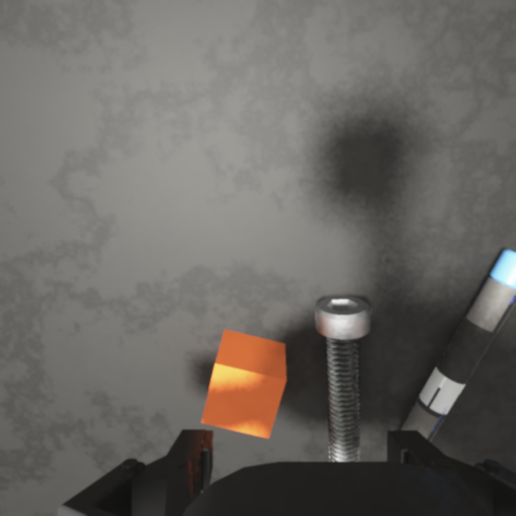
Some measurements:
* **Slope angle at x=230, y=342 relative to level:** 90°
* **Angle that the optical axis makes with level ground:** 73°
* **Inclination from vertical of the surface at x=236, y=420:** 90°
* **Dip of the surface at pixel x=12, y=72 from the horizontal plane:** 0°
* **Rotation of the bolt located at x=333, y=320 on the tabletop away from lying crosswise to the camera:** 86°
